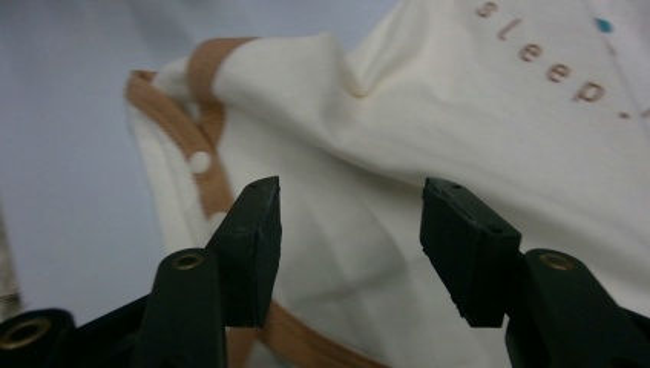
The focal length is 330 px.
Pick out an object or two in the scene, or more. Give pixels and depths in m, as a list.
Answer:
- white snap [200, 161]: 0.118 m

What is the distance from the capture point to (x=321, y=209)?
11.5 centimetres

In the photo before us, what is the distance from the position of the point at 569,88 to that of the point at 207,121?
0.552 feet

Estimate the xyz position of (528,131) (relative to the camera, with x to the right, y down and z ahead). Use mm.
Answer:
(93, -24, 151)

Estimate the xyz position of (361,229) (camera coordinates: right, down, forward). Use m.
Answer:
(0.012, 0.015, 0.113)

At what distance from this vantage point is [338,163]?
0.402 feet

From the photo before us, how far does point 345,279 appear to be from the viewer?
10.9 cm

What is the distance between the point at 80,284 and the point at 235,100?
88mm

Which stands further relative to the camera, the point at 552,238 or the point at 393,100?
the point at 393,100

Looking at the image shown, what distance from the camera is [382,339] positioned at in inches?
4.41

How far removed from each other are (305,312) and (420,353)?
1.61 inches

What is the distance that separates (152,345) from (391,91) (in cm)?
13.0

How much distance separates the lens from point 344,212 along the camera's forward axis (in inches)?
4.55

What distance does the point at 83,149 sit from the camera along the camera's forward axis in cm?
14.2

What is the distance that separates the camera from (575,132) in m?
0.15

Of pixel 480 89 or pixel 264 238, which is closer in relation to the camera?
pixel 264 238

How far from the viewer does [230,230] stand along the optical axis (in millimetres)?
70

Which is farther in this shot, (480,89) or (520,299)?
(480,89)
